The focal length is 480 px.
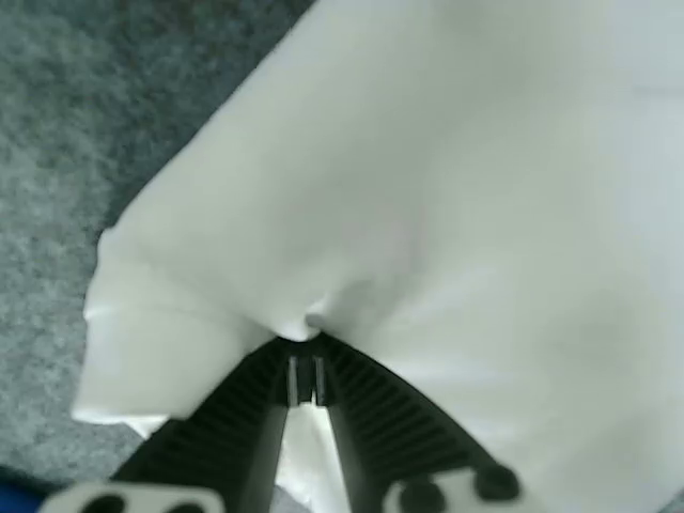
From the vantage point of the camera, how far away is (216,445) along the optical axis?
0.10 m

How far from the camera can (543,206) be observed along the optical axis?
157mm

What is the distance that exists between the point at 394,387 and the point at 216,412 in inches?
1.66

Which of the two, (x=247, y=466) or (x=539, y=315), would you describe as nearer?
(x=247, y=466)

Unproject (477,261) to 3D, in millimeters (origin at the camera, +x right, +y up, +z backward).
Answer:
(46, -1, -162)

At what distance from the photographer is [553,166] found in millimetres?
152

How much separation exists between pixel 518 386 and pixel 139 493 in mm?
146

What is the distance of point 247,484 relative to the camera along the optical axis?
3.62 inches

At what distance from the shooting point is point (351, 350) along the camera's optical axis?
135mm

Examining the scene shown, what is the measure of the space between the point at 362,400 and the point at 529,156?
0.09 metres

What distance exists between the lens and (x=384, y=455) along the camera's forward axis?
99 mm

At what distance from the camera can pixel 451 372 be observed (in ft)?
0.58

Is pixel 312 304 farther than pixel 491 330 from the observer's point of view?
No

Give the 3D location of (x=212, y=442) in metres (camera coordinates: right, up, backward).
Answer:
(-0.026, -0.038, -0.100)

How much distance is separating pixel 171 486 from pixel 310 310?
0.240 ft

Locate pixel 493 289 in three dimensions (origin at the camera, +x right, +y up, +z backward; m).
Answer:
(0.053, -0.011, -0.167)

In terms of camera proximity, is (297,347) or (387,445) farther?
(297,347)

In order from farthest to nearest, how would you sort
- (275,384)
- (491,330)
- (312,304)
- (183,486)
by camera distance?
1. (491,330)
2. (312,304)
3. (275,384)
4. (183,486)

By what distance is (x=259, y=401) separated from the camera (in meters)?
0.11

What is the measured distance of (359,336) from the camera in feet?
0.54

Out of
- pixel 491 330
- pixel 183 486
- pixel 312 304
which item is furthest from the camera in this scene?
pixel 491 330

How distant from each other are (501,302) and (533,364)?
1.27 inches

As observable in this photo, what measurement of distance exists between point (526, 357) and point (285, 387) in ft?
0.32
